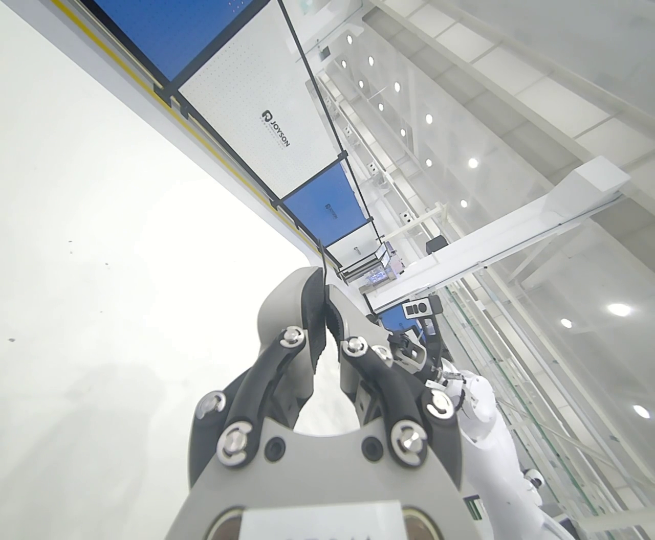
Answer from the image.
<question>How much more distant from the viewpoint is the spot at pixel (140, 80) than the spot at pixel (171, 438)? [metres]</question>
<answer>1.32 metres</answer>
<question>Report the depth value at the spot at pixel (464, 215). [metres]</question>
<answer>4.64 metres</answer>
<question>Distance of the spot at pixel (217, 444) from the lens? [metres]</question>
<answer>0.07 metres</answer>
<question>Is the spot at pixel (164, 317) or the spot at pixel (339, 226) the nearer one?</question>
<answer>the spot at pixel (164, 317)</answer>
